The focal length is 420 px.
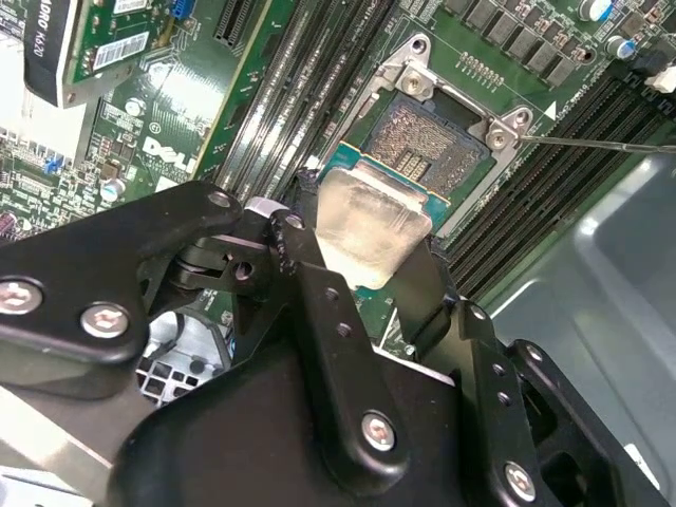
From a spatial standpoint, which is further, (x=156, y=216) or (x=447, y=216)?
(x=447, y=216)

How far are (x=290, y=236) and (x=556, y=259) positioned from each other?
168 mm

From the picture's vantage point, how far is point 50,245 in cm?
6.7

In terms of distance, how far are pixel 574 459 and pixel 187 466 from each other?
3.21 inches

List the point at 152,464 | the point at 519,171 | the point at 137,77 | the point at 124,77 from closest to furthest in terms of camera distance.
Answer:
the point at 152,464 < the point at 124,77 < the point at 137,77 < the point at 519,171

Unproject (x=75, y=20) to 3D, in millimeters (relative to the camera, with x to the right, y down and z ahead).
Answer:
(-64, -57, 102)

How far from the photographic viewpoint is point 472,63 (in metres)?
0.170

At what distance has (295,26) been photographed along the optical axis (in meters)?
0.162

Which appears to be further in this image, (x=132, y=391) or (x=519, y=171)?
(x=519, y=171)

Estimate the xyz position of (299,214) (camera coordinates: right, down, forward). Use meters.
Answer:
(-0.010, -0.010, 0.120)

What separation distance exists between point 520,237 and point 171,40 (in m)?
0.186

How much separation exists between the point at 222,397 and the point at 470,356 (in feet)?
0.192

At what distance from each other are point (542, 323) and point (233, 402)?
18.8 centimetres

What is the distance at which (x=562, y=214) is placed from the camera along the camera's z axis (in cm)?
20.8

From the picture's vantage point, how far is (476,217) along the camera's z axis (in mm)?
212

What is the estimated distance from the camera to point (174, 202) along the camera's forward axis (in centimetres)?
9.5

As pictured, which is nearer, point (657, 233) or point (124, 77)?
point (124, 77)

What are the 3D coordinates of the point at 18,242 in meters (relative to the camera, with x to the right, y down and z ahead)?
(-0.050, -0.001, 0.065)

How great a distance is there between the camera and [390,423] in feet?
0.211

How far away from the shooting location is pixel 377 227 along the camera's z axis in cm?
14.7

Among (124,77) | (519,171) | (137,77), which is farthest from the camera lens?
(519,171)

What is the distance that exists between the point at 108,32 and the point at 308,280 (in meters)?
0.091

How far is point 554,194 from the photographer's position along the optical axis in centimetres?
20.0
